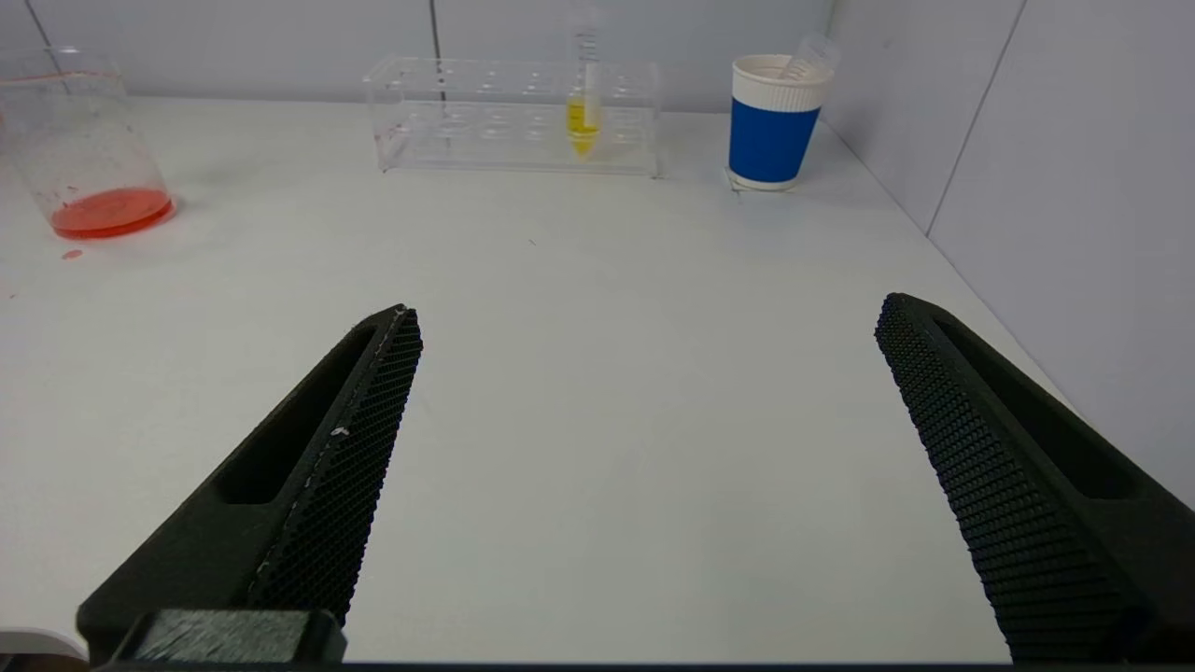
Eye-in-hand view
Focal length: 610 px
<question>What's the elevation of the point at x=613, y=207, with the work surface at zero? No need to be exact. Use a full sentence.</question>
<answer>Relative to the work surface, the height of the point at x=613, y=207 is 0.00 m.</answer>
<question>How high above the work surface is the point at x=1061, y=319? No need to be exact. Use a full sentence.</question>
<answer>The point at x=1061, y=319 is 0.03 m above the work surface.</answer>
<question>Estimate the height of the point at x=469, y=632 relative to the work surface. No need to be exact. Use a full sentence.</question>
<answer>Measured up from the work surface, the point at x=469, y=632 is at 0.00 m.</answer>
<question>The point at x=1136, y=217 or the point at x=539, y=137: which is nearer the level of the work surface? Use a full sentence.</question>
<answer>The one that's lower is the point at x=539, y=137.</answer>
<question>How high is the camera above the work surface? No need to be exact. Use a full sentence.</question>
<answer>The camera is 0.21 m above the work surface.</answer>
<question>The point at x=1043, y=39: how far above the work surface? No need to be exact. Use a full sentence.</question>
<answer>Relative to the work surface, the height of the point at x=1043, y=39 is 0.14 m.</answer>
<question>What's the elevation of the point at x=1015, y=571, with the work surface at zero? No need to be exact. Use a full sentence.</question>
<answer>Relative to the work surface, the height of the point at x=1015, y=571 is 0.14 m.</answer>
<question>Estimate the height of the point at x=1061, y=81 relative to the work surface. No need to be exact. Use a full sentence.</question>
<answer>The point at x=1061, y=81 is 0.13 m above the work surface.</answer>
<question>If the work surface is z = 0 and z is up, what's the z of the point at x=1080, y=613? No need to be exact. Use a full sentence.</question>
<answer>Measured up from the work surface, the point at x=1080, y=613 is at 0.15 m.</answer>
